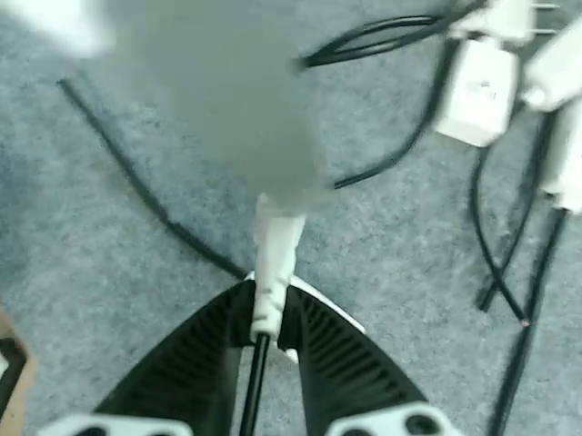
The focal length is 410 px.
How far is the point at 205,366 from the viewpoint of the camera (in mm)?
92

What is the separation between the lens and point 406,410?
0.078 meters

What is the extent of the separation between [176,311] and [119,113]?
0.342ft

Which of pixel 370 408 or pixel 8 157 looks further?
pixel 8 157

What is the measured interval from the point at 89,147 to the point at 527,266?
0.742ft

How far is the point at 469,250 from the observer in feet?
0.670

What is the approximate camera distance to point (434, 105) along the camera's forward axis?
22.0cm

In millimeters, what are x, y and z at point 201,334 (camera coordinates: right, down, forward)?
(-25, 29, 101)

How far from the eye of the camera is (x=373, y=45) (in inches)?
7.75

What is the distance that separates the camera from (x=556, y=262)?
206 mm

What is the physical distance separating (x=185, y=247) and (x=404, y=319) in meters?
0.111

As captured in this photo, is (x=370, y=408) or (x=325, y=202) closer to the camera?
(x=370, y=408)

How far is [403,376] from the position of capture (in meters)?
0.089

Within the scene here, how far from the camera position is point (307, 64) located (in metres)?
0.221

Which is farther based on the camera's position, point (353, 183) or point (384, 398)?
point (353, 183)

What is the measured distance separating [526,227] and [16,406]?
0.830 ft

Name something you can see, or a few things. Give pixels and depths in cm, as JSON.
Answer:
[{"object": "narrow white plug", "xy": [275, 249], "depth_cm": 12.7}]

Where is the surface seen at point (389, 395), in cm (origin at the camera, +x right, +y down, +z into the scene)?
(1.8, 3.6, 8.4)
